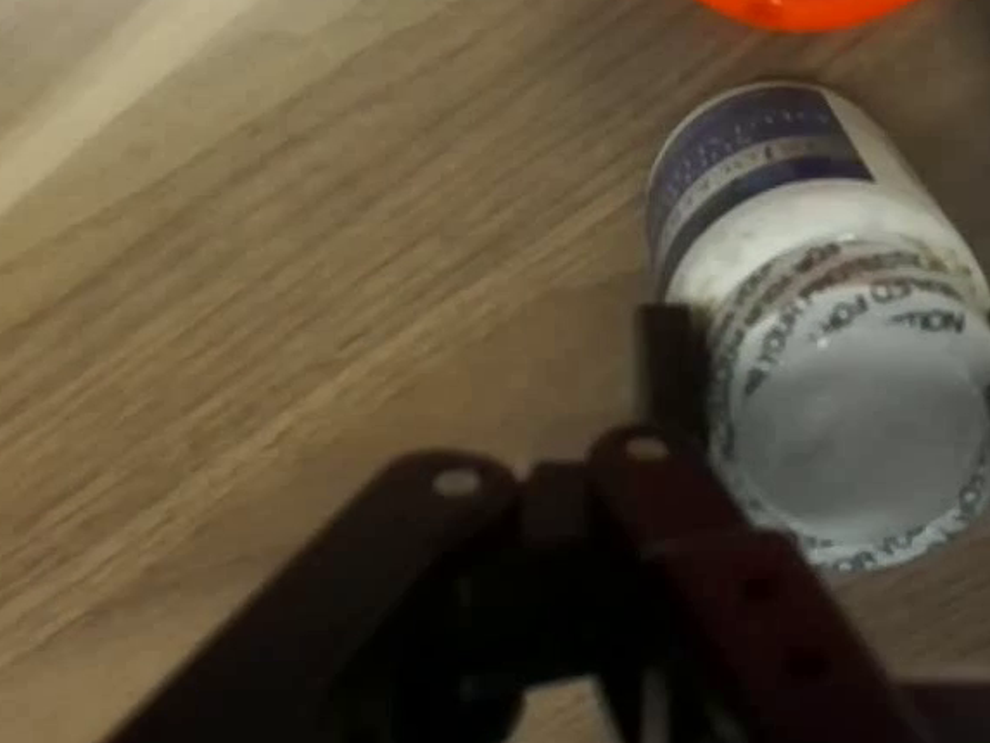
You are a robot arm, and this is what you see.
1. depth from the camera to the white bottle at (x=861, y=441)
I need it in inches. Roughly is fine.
In camera coordinates, the white bottle at (x=861, y=441) has a depth of 6 inches.
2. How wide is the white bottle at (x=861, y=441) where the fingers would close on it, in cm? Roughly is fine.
The estimated width of the white bottle at (x=861, y=441) is 4 centimetres.
